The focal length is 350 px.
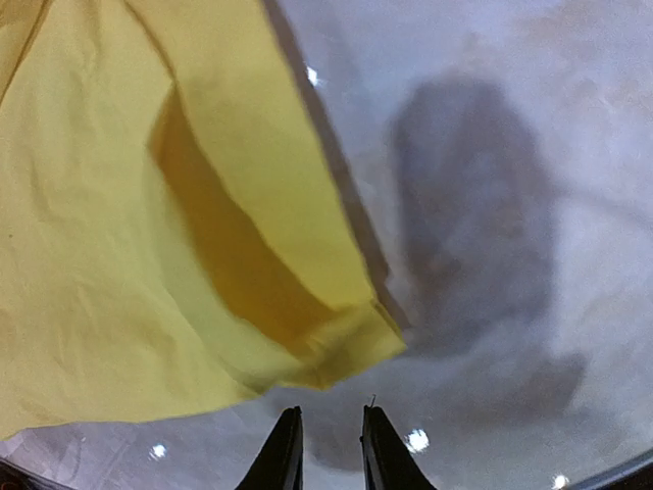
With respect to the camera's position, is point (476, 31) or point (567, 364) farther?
point (567, 364)

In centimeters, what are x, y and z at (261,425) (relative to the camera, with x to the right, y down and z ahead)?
(-2.8, 7.6, 13.1)

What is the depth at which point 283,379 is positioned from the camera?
0.11m

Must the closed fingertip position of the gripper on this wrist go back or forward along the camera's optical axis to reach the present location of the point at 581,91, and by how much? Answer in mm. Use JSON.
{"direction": "back", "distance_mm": 19}

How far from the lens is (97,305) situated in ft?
0.40

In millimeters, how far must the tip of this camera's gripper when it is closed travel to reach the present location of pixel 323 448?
52

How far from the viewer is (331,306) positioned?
0.347ft

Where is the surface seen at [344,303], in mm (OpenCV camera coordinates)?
(5, 18, 105)

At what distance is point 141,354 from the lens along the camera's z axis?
0.12m

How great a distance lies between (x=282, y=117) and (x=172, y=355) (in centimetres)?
9.6

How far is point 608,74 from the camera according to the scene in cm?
7.0

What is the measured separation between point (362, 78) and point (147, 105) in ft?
0.22

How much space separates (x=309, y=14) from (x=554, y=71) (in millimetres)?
69

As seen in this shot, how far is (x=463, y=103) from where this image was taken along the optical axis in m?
0.08

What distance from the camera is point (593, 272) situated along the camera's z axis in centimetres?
9.0

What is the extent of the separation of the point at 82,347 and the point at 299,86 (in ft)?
0.49

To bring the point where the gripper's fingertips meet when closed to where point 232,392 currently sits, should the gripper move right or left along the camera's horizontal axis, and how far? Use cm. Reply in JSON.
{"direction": "left", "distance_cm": 3.8}

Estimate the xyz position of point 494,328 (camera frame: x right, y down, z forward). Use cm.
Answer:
(5.4, 2.7, 10.2)

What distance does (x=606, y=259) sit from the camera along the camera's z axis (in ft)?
0.29

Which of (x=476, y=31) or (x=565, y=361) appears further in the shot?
(x=565, y=361)

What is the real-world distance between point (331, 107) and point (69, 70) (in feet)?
0.32

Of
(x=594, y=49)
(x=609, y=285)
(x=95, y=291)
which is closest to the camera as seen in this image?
(x=594, y=49)

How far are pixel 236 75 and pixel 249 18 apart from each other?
0.055 feet

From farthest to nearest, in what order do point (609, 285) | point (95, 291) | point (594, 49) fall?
point (95, 291) > point (609, 285) > point (594, 49)

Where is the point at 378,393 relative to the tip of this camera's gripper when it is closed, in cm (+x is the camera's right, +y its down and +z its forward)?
(1.7, 0.1, 2.3)

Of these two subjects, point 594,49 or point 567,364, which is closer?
point 594,49

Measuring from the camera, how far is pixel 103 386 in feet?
0.45
